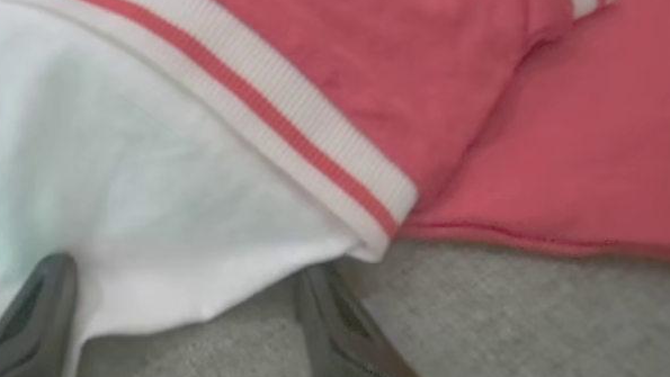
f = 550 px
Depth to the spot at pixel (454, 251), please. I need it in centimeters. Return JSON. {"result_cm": 10.3}
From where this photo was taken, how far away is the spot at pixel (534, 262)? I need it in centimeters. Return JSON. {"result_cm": 10.3}
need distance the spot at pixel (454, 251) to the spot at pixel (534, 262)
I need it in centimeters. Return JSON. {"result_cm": 1.3}
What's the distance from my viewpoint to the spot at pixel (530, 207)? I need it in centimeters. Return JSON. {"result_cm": 10.6}
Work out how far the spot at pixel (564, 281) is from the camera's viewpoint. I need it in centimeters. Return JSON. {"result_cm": 10.2}
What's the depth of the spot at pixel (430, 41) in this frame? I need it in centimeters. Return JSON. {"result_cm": 11.3}
